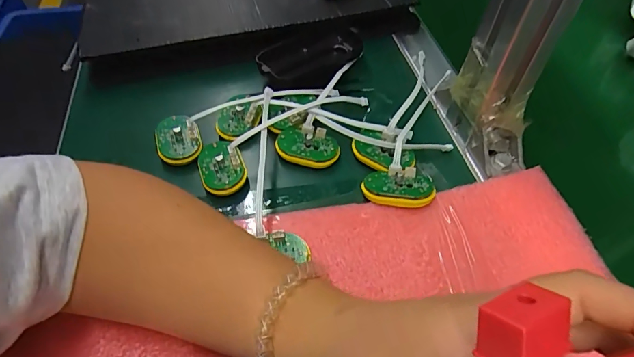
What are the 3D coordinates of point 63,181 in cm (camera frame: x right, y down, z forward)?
(-13.9, 0.2, 21.1)

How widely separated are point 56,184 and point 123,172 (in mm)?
37

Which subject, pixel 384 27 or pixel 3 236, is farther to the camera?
pixel 384 27

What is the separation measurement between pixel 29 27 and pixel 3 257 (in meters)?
0.788

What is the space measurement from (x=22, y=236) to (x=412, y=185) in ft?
0.794

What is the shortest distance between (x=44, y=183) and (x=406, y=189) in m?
0.228

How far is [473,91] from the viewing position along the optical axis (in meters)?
0.306

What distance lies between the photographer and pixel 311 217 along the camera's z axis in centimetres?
28.8

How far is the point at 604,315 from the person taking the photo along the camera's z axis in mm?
127

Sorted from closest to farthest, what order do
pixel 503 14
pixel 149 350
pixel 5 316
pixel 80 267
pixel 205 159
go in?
pixel 5 316
pixel 80 267
pixel 149 350
pixel 503 14
pixel 205 159

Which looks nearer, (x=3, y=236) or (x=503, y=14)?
(x=3, y=236)

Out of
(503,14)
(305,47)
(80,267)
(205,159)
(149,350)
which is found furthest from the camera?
(305,47)

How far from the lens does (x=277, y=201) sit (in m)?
0.308

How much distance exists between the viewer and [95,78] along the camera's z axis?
1.310 ft

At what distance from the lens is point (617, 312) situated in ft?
0.409

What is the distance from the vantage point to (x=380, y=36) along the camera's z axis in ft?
1.422

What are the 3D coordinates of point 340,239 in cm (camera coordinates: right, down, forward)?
(1.7, 4.4, 27.6)

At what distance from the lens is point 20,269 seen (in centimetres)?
18.8

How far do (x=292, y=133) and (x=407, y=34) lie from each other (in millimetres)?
210

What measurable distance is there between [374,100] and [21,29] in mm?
782

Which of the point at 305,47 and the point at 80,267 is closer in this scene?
the point at 80,267

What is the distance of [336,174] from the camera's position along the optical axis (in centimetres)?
32.6

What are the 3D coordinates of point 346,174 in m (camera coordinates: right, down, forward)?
(0.025, -0.003, 0.325)
